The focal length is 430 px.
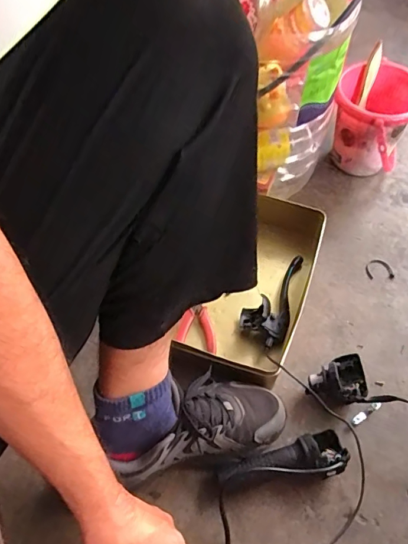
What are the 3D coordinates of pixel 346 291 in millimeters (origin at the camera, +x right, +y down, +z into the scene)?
(239, 44, 704)

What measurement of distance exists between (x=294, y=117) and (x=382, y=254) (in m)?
0.270

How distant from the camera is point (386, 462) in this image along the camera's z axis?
53.3 centimetres

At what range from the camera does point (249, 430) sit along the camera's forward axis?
500 millimetres

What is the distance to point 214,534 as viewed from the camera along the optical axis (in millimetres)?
477

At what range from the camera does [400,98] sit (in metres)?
0.790

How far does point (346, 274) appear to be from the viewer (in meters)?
0.724

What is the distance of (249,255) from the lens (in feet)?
1.432

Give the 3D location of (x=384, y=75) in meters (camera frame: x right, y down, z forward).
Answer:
(0.318, -0.318, 0.822)

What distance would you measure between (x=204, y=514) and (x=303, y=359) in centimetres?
26.6

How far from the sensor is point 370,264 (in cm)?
73.2

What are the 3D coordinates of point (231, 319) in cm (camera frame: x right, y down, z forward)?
(4.7, 8.6, 67.6)

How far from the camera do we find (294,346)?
0.644 meters

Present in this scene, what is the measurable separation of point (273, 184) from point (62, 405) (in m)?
0.590

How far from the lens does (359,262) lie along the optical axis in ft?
2.410

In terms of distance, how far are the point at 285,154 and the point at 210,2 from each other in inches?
16.88
